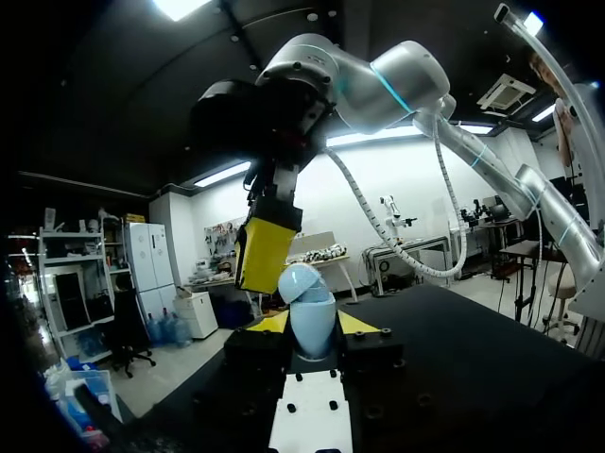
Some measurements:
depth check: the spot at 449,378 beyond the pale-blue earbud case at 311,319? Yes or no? yes
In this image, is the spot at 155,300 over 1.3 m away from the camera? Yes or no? yes
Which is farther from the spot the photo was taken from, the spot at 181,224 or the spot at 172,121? the spot at 181,224
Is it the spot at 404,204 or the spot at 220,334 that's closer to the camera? the spot at 220,334
